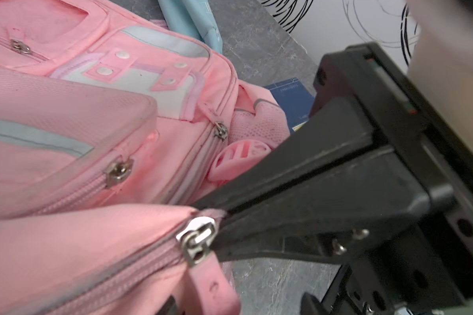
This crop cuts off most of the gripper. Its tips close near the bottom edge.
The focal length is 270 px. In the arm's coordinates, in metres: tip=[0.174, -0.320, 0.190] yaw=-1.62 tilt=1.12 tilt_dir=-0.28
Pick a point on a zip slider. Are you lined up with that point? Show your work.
Zip slider: at (198, 238)
Spot straight below the gripper: (238, 307)
Gap right in the image ~ -0.020 m
Gap up in the image ~ 0.017 m
Image right, in the arm's axes = (cos(yaw), sin(yaw)) = (cos(-1.62), sin(-1.62)) = (-0.049, -0.999)
Image up, in the arm's axes = (-sin(yaw), cos(yaw)) = (0.999, -0.049)
Move = gap right * image right + gap up * image up = -0.020 * (-0.049, -0.999) + 0.017 * (0.999, -0.049) = (0.018, 0.019) m
New position = tip + move = (0.174, -0.320) + (0.018, 0.019) = (0.192, -0.301) m
Distance to move = sqrt(0.018**2 + 0.019**2) = 0.026 m
Lined up (within 0.02 m)? 0.026 >= 0.02, so no
